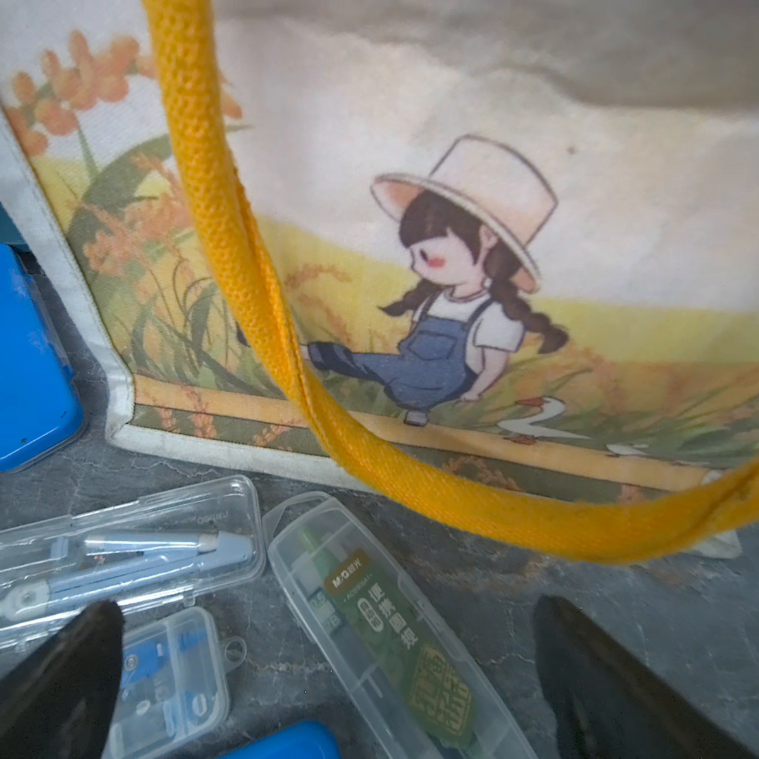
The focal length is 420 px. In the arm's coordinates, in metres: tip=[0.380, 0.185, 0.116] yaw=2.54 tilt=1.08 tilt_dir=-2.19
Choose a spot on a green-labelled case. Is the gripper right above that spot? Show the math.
Green-labelled case: at (386, 631)
Spot straight below the gripper: (323, 655)
Gap right in the image ≈ 0.026 m
Gap up in the image ≈ 0.007 m
Image right, in the arm's axes = (cos(yaw), sin(yaw)) = (cos(2.54), sin(2.54)) = (-0.824, 0.566)
Image up, in the arm's axes = (-sin(yaw), cos(yaw)) = (-0.566, -0.824)
Move = gap right × image right + gap up × image up = 0.026 × (-0.824, 0.566) + 0.007 × (-0.566, -0.824) = (-0.025, 0.009) m
New position = tip + move = (0.380, 0.185) + (-0.025, 0.009) = (0.355, 0.194) m
Length of the move = √((-0.025)² + 0.009²) = 0.027 m
Lined up (within 0.02 m)? 0.027 ≥ 0.02, so no
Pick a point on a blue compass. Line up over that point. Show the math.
Blue compass: at (140, 562)
Spot straight below the gripper: (323, 655)
Gap right in the image ≈ -0.083 m
Gap up in the image ≈ 0.033 m
Image right, in the arm's axes = (cos(yaw), sin(yaw)) = (cos(2.54), sin(2.54)) = (-0.824, 0.566)
Image up, in the arm's axes = (-sin(yaw), cos(yaw)) = (-0.566, -0.824)
Move = gap right × image right + gap up × image up = -0.083 × (-0.824, 0.566) + 0.033 × (-0.566, -0.824) = (0.050, -0.074) m
New position = tip + move = (0.380, 0.185) + (0.050, -0.074) = (0.430, 0.111) m
Length of the move = √(0.050² + (-0.074)²) = 0.089 m
Lined up already (within 0.02 m)? 0.089 ≥ 0.02, so no
